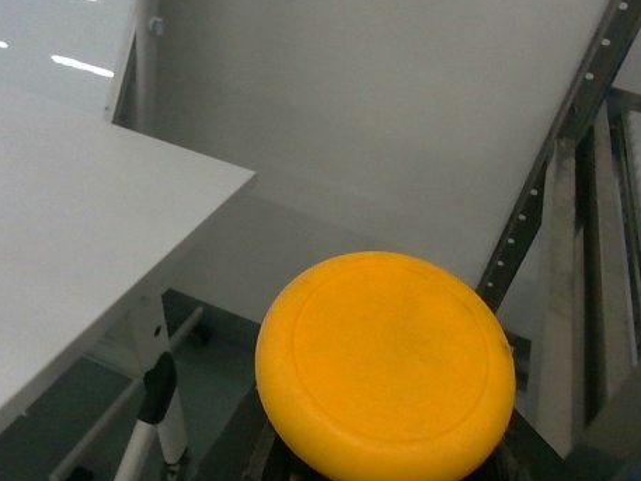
Guess how far the yellow button at x=385, y=370 is from the lens. Measure in m. Round it. Answer: ~0.07 metres
Find the depth of the point at x=574, y=321. Measure in m. Round it. Answer: ~0.56 metres
Guess how far the point at x=540, y=453 is from the lens. Measure in m. Round it. Answer: ~0.07 metres
how much deeper in the frame is the point at x=518, y=173 than the point at x=117, y=254
Measure in m. Round it. Answer: ~0.44 metres
As seen in the photo, which lies farther from the camera: the point at x=128, y=246 or the point at x=279, y=351? Answer: the point at x=128, y=246
How far is the point at x=581, y=65 from where the picture was taken? Measure in m. Round it. Answer: ~0.79 metres
Measure the point at x=279, y=351 to the point at x=128, y=246, straight line. Measure in m. Round it. Answer: ~0.58 metres
